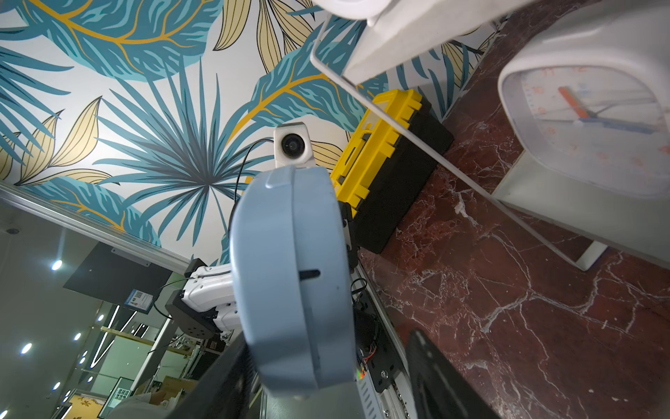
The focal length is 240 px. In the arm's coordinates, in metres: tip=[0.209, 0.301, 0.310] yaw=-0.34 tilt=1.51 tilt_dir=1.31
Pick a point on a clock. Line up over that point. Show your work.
Clock: at (289, 272)
Where the gripper would land: (330, 340)
Error right in the picture ~ 0.022 m, after correcting for the viewing angle (in raw pixels, the point is left of the landing spot)
Error up in the picture ~ -0.001 m
Picture right, in the arm's axes = (cos(yaw), sin(yaw)) = (cos(-0.34), sin(-0.34)) = (0.943, -0.333)
Picture up, in the arm's axes = (-sin(yaw), cos(yaw)) = (0.333, 0.943)
Move = error right * picture right + error up * picture up = 0.022 * (0.943, -0.333) + (-0.001) * (0.333, 0.943) = (0.020, -0.008) m
Goal = tip + move = (0.209, 0.301) + (0.020, -0.008) = (0.229, 0.293) m
Distance to move = sqrt(0.020**2 + (-0.008)**2) = 0.022 m
Lined up to begin with (within 0.02 m)? 0.022 >= 0.02, so no
